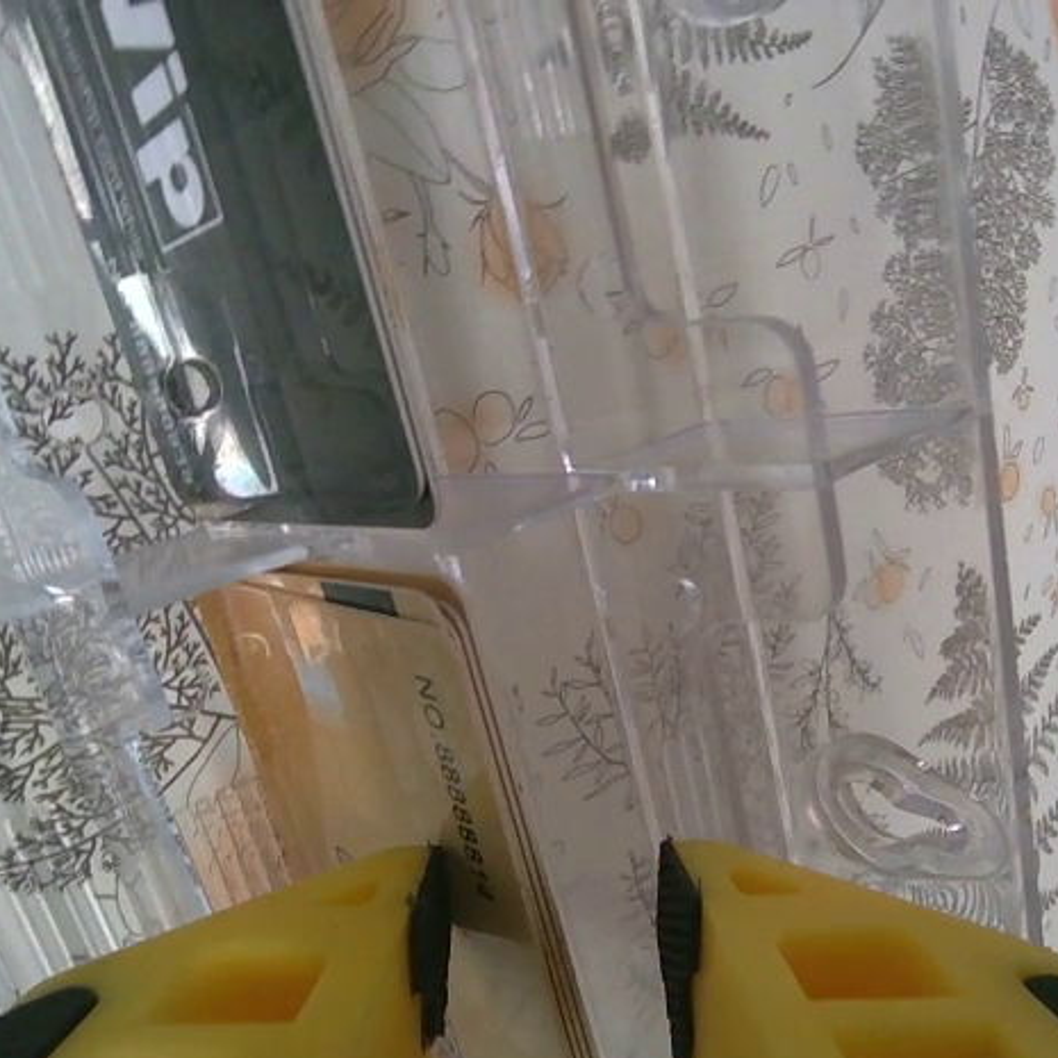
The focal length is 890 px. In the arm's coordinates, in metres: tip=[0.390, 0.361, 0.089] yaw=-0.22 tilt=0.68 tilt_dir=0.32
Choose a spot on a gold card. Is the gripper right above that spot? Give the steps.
Gold card: at (346, 731)
Where the gripper would land: (311, 721)
Error right in the picture ≈ -0.014 m (measured in the arm's xy plane; from this camera angle, the point appears right of the landing spot)
Error up in the picture ≈ 0.013 m
Picture right, in the arm's axes = (cos(yaw), sin(yaw)) = (cos(-0.22), sin(-0.22)) = (0.976, -0.218)
Picture up, in the arm's axes = (-sin(yaw), cos(yaw)) = (0.218, 0.976)
Move = error right × picture right + error up × picture up = -0.014 × (0.976, -0.218) + 0.013 × (0.218, 0.976) = (-0.011, 0.016) m
Goal = tip + move = (0.390, 0.361) + (-0.011, 0.016) = (0.379, 0.377) m
Length of the move = √((-0.011)² + 0.016²) = 0.019 m
Lined up (within 0.02 m)? 0.019 < 0.02, so yes
